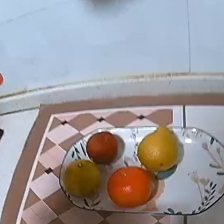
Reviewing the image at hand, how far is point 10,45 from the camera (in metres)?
0.50

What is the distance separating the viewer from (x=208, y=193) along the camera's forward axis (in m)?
0.34

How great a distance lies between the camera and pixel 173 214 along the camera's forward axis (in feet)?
1.12

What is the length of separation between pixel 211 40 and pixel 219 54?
36mm

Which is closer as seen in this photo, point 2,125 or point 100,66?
point 100,66

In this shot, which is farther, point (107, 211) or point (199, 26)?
point (199, 26)

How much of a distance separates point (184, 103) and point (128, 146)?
0.15 meters

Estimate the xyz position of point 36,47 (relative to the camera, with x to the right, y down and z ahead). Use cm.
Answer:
(-15.9, -14.2, 50.0)

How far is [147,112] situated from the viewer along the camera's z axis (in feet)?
1.66

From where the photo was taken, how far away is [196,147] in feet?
1.32

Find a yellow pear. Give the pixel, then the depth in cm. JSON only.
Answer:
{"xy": [158, 148], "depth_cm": 35.7}

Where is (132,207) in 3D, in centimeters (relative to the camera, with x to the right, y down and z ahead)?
(2.8, 13.8, 34.0)

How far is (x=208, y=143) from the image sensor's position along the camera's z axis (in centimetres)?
39.1

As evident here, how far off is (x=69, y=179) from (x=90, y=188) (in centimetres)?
3.4

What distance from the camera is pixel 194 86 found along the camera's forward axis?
50.1cm

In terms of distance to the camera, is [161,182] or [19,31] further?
[19,31]

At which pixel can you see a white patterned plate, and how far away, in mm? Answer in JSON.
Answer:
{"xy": [206, 168], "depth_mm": 375}

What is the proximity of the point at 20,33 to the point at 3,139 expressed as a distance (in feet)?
0.84

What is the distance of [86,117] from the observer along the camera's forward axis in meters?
0.54
